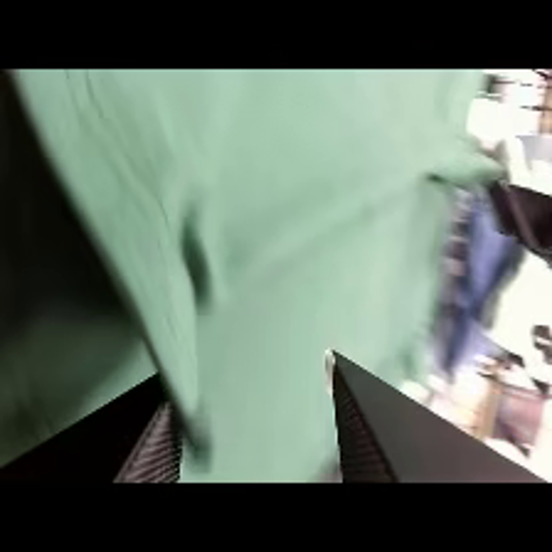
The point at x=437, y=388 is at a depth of ninety-nine centimetres.
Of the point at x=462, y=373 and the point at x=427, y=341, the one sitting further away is the point at x=462, y=373.
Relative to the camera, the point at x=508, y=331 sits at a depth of ninety-two centimetres.
